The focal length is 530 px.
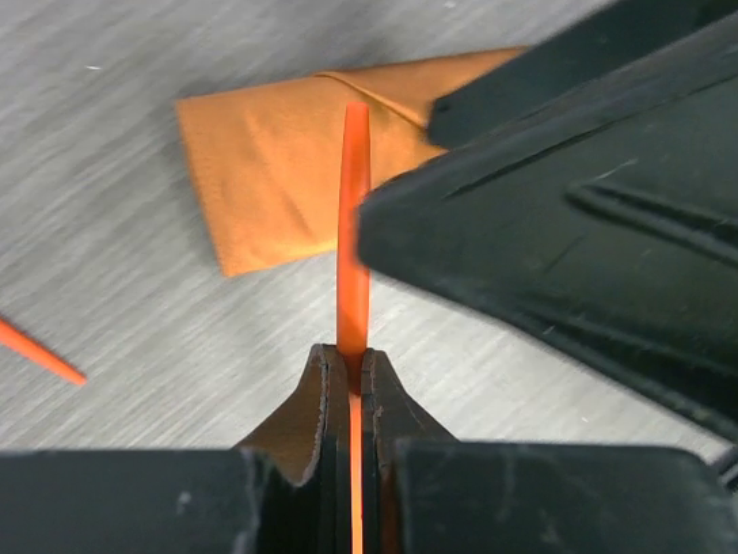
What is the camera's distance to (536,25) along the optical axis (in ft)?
0.947

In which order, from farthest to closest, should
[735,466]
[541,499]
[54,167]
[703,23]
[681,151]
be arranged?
[735,466] → [54,167] → [703,23] → [681,151] → [541,499]

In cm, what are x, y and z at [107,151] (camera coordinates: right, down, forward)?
(-12.1, -5.8, 24.6)

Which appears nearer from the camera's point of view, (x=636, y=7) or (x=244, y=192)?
(x=636, y=7)

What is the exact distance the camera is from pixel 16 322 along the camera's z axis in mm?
250

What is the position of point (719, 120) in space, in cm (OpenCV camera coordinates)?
(4.3, -1.9, 6.5)

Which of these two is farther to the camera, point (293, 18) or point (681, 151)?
point (293, 18)

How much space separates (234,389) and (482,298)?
22.7 centimetres

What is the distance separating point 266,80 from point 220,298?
110 millimetres

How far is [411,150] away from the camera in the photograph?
0.267 m

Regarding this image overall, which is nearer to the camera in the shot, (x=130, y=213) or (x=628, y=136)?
(x=628, y=136)

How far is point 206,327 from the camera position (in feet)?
0.903

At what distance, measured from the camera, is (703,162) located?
0.223 ft

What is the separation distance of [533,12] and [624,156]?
0.256 metres

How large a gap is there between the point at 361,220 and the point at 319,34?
0.207m

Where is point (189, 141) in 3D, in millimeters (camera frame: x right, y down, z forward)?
(-77, -58, 229)

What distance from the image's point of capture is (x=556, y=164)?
7.3 centimetres

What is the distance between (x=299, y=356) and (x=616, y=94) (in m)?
0.245

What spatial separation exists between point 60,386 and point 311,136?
0.575 feet

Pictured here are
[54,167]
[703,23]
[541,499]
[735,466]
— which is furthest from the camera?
[735,466]

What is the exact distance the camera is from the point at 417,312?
0.305m

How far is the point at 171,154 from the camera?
254 millimetres

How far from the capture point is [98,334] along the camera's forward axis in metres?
0.261
